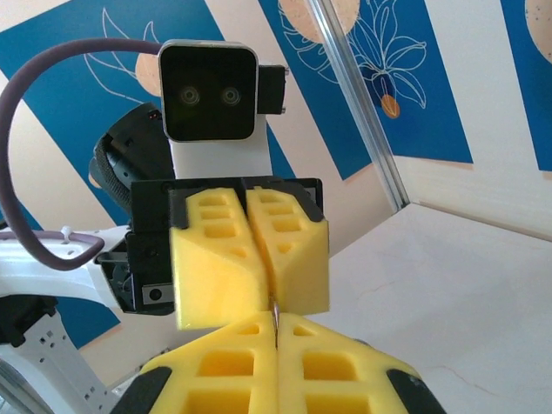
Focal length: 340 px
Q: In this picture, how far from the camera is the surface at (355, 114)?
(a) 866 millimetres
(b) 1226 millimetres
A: a
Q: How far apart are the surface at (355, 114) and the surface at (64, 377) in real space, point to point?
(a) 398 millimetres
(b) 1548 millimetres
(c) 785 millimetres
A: c
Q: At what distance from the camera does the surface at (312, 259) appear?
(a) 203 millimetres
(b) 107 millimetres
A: b
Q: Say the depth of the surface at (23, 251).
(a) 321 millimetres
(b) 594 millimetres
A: a
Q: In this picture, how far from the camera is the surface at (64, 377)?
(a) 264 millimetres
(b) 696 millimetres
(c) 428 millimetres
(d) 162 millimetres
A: c
